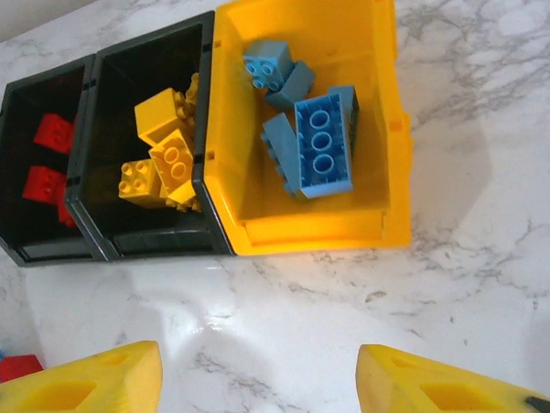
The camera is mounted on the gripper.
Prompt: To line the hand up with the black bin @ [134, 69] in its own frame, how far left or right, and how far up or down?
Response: left: 0.114 metres / up: 0.063 metres

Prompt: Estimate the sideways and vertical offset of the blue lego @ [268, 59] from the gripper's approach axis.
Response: right: 0.006 metres / up: 0.071 metres

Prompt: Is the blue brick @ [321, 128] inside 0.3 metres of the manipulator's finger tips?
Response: yes

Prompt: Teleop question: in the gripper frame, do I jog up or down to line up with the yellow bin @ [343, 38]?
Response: up

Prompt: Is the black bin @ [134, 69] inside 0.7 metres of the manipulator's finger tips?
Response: yes

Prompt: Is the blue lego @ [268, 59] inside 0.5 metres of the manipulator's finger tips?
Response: yes

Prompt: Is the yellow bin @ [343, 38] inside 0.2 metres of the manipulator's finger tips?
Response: no

